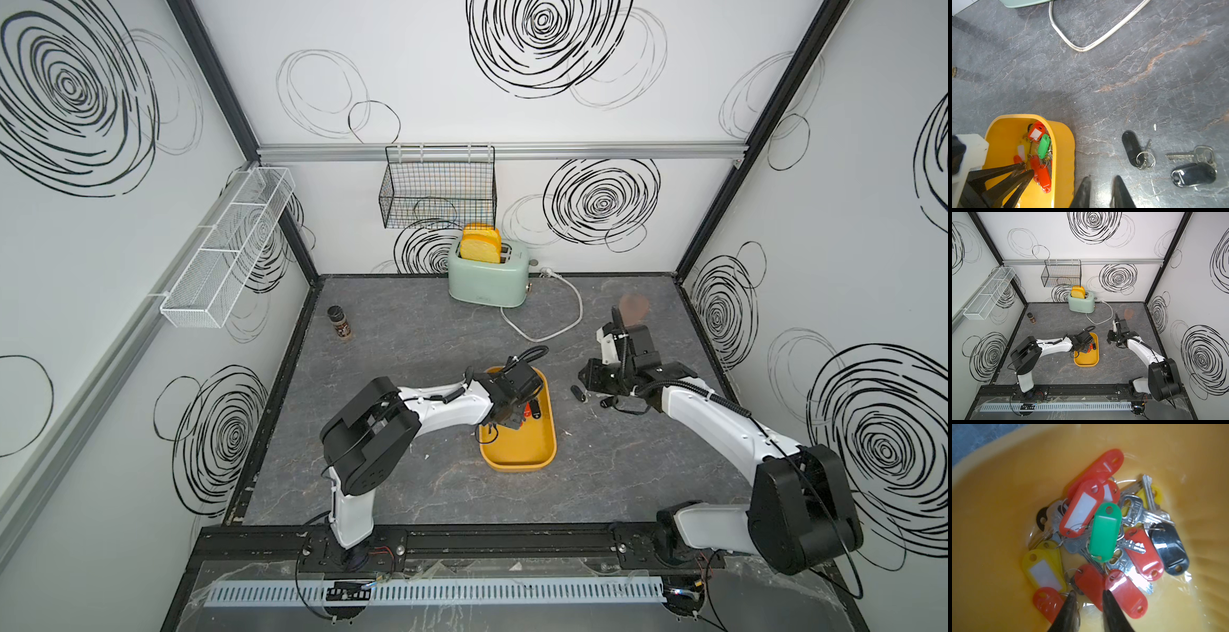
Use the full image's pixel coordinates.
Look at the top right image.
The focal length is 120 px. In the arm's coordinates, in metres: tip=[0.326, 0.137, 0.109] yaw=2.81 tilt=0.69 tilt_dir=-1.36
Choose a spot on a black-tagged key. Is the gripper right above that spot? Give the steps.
Black-tagged key: pixel (1131, 148)
Where the gripper would land: (1128, 152)
Error right in the image ≈ 0.004 m
Error up in the image ≈ 0.006 m
Image right, in the arm's axes = (cos(yaw), sin(yaw)) = (cos(2.81), sin(2.81)) = (-0.946, 0.326)
Image up, in the arm's axes = (-sin(yaw), cos(yaw)) = (-0.326, -0.946)
Move = error right × image right + error up × image up = 0.004 × (-0.946, 0.326) + 0.006 × (-0.326, -0.946) = (-0.006, -0.004) m
Goal = tip + move = (0.326, 0.137) + (-0.006, -0.004) = (0.320, 0.133) m
Length of the move = √((-0.006)² + (-0.004)²) = 0.007 m
Lined up (within 0.02 m)? 0.007 < 0.02, so yes
